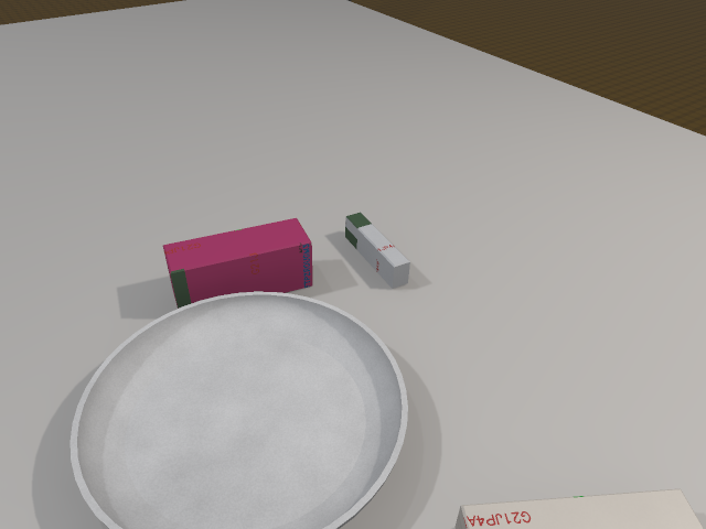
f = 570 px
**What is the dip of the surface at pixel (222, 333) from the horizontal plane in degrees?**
About 27 deg.

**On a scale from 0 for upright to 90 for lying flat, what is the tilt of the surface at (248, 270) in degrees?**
About 0 deg.

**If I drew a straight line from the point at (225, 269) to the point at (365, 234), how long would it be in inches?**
About 3 inches.

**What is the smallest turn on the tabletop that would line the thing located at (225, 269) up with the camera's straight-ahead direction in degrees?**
About 66 deg.

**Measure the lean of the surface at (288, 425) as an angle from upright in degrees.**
About 90 deg.

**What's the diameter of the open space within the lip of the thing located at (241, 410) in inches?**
About 5 inches.

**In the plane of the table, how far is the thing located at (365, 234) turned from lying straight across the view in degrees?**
About 61 deg.

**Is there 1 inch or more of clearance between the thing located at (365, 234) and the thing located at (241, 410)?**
Yes.

